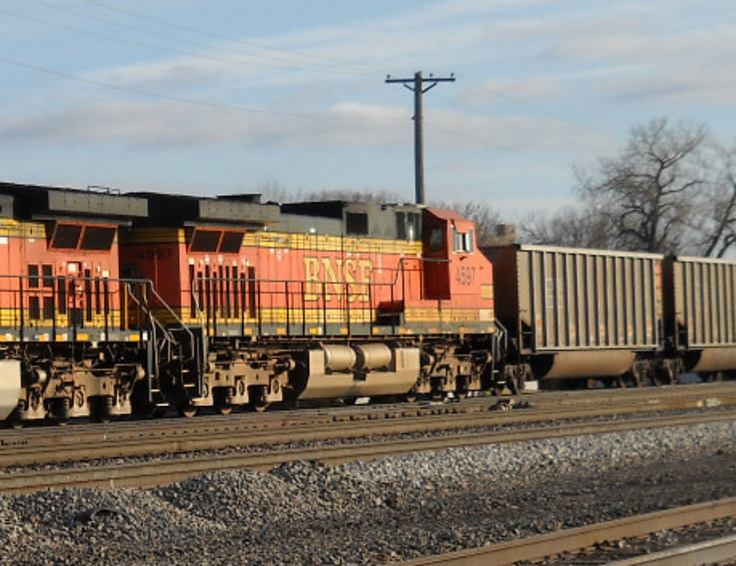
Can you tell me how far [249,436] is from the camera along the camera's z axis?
21.0 metres

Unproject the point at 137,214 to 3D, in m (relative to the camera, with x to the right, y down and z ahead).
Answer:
(-3.72, -1.12, 25.24)

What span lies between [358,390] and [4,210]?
29.4 feet

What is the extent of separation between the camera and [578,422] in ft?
83.9

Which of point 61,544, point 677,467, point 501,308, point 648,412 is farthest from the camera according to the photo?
point 501,308

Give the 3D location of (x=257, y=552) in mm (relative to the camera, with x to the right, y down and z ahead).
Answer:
(-845, 2076, 11985)

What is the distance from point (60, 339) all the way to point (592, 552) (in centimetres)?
1311

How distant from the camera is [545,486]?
685 inches

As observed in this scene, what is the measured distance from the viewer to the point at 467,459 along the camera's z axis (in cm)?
1868

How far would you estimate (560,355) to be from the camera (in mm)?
36638

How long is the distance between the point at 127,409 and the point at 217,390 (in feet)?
6.42

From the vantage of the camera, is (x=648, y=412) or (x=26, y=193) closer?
(x=26, y=193)

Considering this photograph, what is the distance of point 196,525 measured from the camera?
533 inches

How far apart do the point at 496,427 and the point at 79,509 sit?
1145 centimetres

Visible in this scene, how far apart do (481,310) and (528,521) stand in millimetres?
19247

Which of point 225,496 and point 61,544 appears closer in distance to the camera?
point 61,544

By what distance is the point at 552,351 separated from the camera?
3583 centimetres

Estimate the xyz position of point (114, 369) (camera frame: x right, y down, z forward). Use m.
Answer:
(-4.01, 1.36, 24.64)

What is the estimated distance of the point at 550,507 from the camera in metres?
15.3

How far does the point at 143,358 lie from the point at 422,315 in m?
7.71

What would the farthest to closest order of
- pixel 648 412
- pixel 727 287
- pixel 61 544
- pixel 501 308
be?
pixel 727 287 → pixel 501 308 → pixel 648 412 → pixel 61 544

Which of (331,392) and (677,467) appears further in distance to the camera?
(331,392)

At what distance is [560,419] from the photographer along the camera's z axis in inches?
1030
